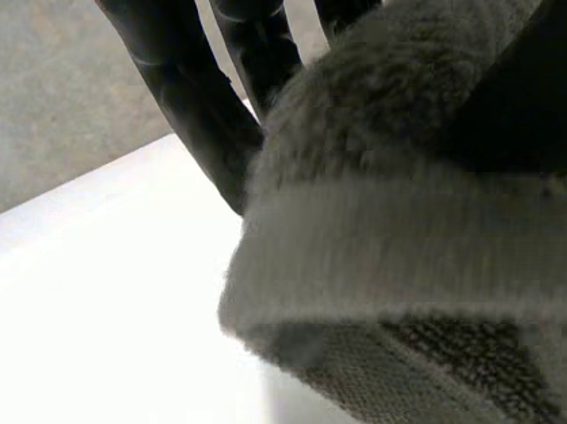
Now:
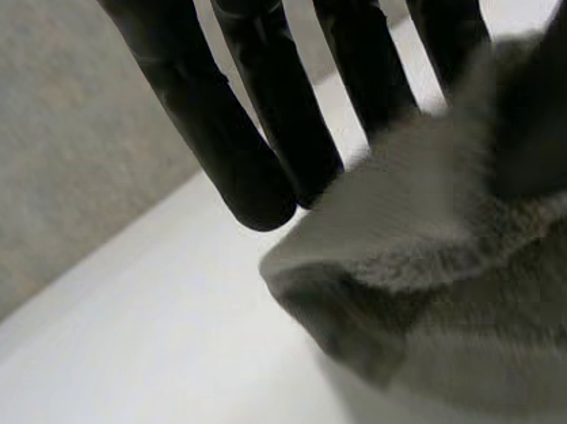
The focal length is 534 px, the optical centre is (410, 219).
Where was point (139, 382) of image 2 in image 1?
[81, 325]
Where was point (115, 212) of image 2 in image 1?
[87, 152]
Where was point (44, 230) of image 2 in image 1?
[12, 156]
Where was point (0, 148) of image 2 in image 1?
out of view
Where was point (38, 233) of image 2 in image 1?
[6, 158]
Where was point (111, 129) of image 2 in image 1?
[98, 72]
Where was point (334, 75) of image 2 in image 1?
hidden
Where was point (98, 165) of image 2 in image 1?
[78, 104]
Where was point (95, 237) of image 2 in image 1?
[63, 173]
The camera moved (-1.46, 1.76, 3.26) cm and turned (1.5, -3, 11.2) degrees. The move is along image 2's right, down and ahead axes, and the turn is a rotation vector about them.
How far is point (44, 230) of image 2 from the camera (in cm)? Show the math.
In image 1: (12, 156)
Lens distortion: small
Without the rotation = (12, 156) rotated by (-1.5, 3, -11.2) degrees = (51, 245)
Shift in y = 245 - 230 = 15 px
Pixels from centre = 245 - 219 = 26 px
Depth = (focal length × move down - pixels from centre × move ahead) / shift = (534 × 1.76 - 26 × 3.26) / 15 = (939.84 - 84.76) / 15 = 855.08 / 15 = 57.0 cm
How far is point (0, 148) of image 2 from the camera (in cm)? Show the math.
In image 1: out of view, so can't triangulate
Depth ≈ 53.3 cm
